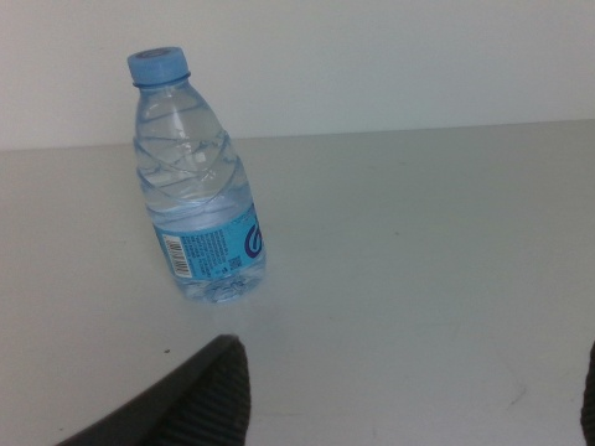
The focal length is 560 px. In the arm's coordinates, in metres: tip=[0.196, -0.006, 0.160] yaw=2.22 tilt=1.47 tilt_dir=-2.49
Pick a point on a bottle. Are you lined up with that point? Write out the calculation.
Bottle: at (192, 174)
Where the gripper would land, going straight down: below the image
Offset right in the image ≈ -0.126 m
Offset up in the image ≈ 0.224 m
Image right, in the arm's axes = (cos(yaw), sin(yaw)) = (cos(2.22), sin(2.22)) = (-0.605, 0.797)
Image up, in the arm's axes = (-sin(yaw), cos(yaw)) = (-0.797, -0.605)
Move = offset right · image right + offset up · image up = -0.126 · (-0.605, 0.797) + 0.224 · (-0.797, -0.605) = (-0.102, -0.236) m
New position = tip + move = (0.196, -0.006) + (-0.102, -0.236) = (0.094, -0.242) m
Distance to move = √((-0.102)² + (-0.236)²) = 0.257 m
Lined up (within 0.02 m)? 0.257 ≥ 0.02, so no
